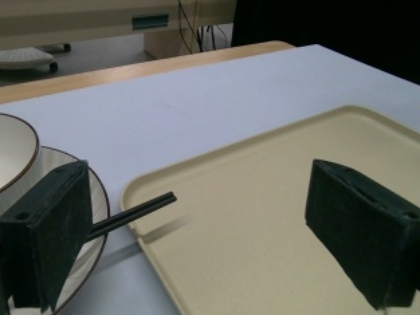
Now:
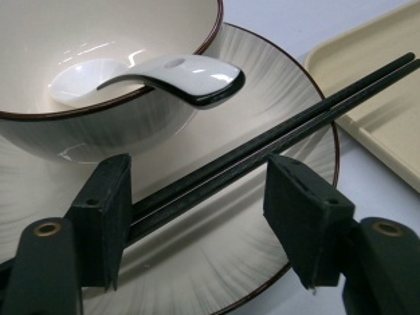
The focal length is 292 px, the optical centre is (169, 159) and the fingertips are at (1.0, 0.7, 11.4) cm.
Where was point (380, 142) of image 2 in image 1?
[151, 254]
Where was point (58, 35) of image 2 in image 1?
out of view
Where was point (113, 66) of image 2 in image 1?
out of view
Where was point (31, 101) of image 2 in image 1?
out of view
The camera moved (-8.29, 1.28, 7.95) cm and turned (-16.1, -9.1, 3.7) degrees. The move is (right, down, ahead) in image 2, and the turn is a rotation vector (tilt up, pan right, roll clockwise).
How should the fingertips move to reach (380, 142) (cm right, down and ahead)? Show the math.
Match in image 1: (151, 254)
Lens distortion: small
Corrected for the turn = (151, 254) rotated by (16.1, 9.1, -3.7) degrees = (201, 168)
Shift in x = 201 - 380 = -179 px
Pixels from centre = 201 - 169 = 32 px
Depth = (focal length * move right - pixels from centre * move ahead) / shift = (292 * (-8.29) - 32 * 7.95) / (-179) = (-2420.68 - 254.4) / (-179) = -2675.08 / (-179) = 14.9 cm
Right of the camera = (x - centre x) * depth / focal length = (380 - 169) * 14.9 / 292 = 10.8 cm
Down from the camera = (y - centre y) * depth / focal length = (142 - 159) * 14.9 / 292 = -0.9 cm
From the fingertips = (right, down, depth) - fingertips = (10.8, -0.9, 14.9) - (1.0, 0.7, 11.4) = (9.8, -1.6, 3.5) cm
Between the fingers? no
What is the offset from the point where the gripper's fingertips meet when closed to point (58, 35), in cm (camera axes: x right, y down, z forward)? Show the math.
Match in image 1: out of view, so can't triangulate
Depth by eye ~ 15.6 cm
Right of the camera = (x - centre x) * depth / focal length = (58 - 169) * 15.6 / 292 = -5.9 cm
Down from the camera = (y - centre y) * depth / focal length = (35 - 159) * 15.6 / 292 = -6.6 cm
From the fingertips = (right, down, depth) - fingertips = (-5.9, -6.6, 15.6) - (1.0, 0.7, 11.4) = (-6.9, -7.3, 4.2) cm
Between the fingers? no
